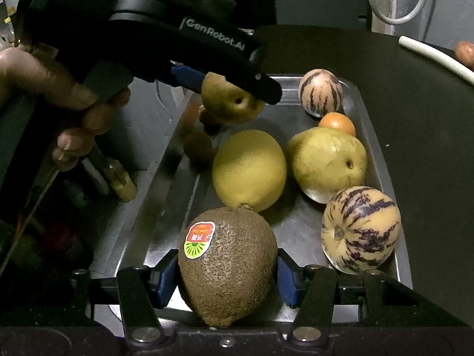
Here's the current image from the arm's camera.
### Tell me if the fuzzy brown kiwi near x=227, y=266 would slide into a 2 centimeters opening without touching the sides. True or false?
false

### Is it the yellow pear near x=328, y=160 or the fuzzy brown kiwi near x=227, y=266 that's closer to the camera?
the fuzzy brown kiwi

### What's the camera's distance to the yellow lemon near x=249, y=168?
18.2 centimeters

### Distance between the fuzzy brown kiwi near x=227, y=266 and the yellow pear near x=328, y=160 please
10.1 centimeters

